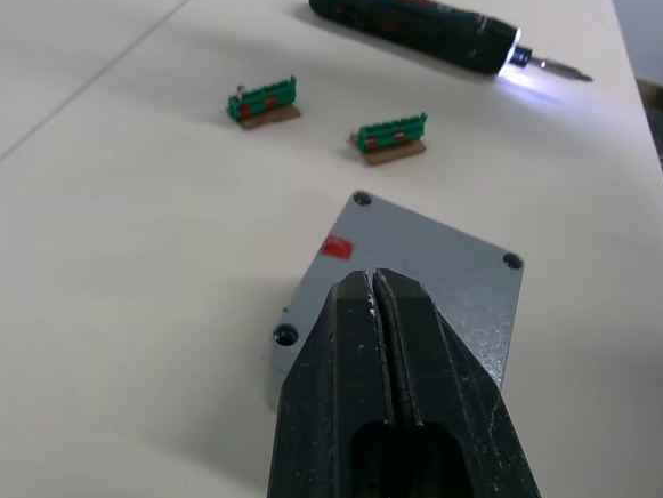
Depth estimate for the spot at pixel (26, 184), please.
I'd say 21.0 centimetres.
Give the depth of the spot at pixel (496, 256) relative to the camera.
Somewhere near 16.8 centimetres.
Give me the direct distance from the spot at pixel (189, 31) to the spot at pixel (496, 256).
Roughly 26.9 centimetres in a straight line.
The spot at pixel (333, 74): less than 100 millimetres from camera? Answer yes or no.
no
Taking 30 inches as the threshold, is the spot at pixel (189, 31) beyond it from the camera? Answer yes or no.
no
